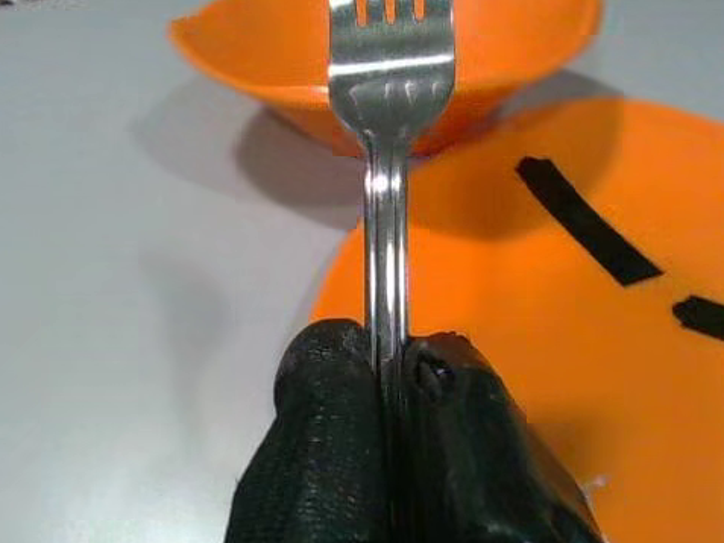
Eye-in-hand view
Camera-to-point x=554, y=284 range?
22.8 centimeters
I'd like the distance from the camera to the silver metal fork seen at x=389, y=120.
11.5 centimeters
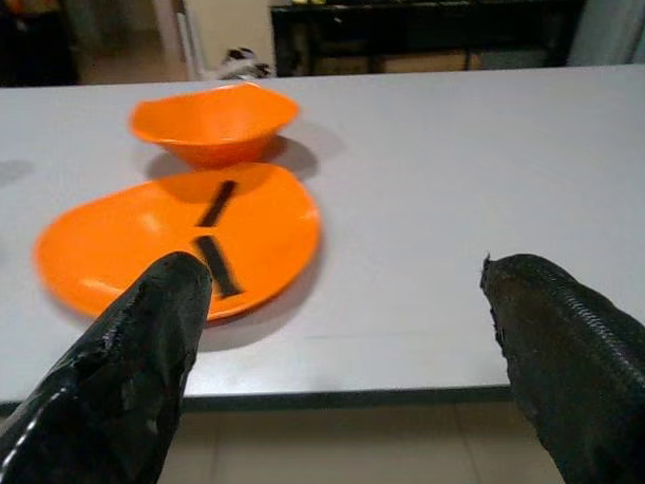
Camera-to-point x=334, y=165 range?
47.1 centimeters
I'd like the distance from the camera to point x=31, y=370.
25.5 centimeters
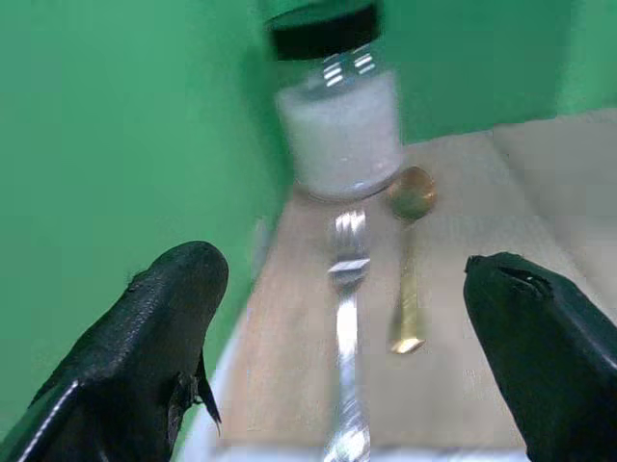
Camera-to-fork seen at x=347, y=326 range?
26.0 centimeters
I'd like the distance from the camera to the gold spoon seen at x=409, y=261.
29.4 centimeters
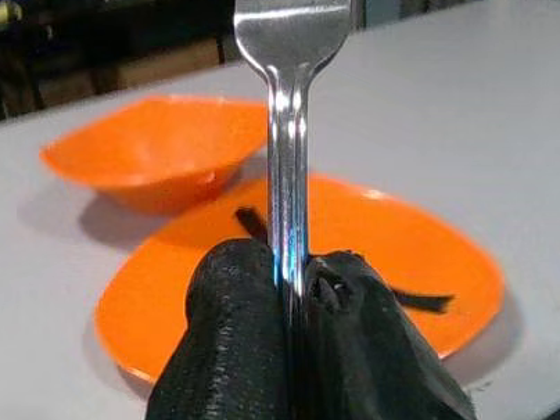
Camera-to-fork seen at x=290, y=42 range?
11.3 centimeters
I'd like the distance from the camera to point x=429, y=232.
35.2 centimeters
